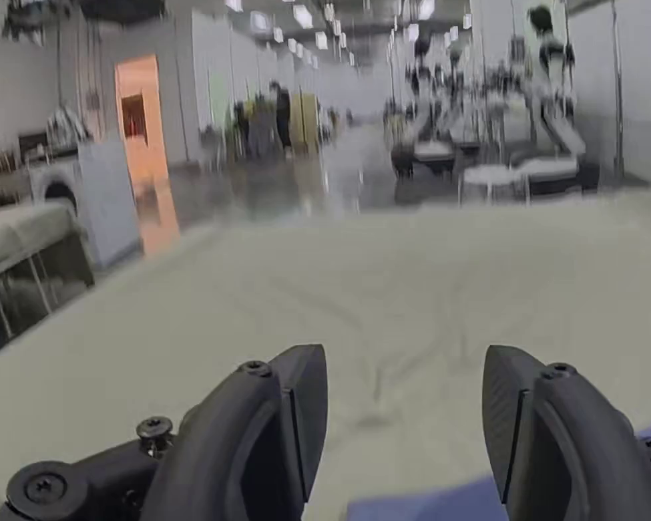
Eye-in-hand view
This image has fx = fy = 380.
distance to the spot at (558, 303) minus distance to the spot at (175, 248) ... -603 mm.
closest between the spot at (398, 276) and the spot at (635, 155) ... The spot at (398, 276).
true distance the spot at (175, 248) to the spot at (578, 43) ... 4484 mm.
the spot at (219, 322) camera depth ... 715 mm.
